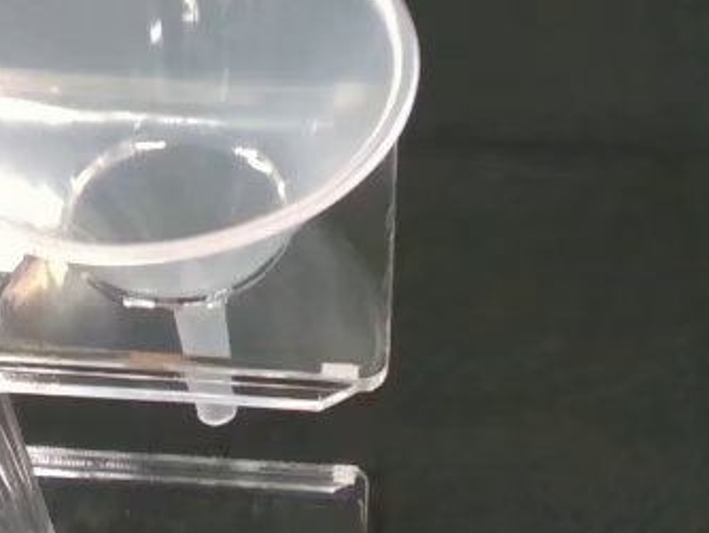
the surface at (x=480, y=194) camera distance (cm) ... 51
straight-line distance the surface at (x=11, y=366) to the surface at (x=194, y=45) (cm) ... 7
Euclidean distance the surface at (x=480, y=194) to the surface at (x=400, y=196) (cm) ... 3
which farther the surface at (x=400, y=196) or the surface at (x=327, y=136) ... surface at (x=400, y=196)
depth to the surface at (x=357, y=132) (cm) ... 22
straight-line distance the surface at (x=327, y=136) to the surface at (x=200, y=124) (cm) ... 3
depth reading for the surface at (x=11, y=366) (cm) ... 23
